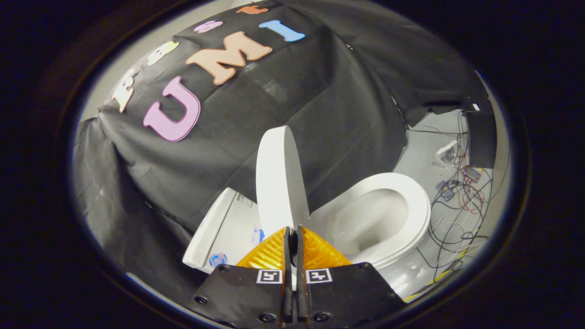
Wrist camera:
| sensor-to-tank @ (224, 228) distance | 0.309 m |
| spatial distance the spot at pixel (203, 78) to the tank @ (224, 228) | 0.669 m |
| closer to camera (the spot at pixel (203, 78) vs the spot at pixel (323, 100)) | The spot at pixel (203, 78) |
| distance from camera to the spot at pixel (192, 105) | 0.473 m |
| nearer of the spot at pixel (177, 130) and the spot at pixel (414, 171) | The spot at pixel (177, 130) |
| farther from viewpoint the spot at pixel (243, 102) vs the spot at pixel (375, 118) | The spot at pixel (375, 118) |
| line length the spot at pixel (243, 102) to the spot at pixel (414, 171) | 0.956 m |
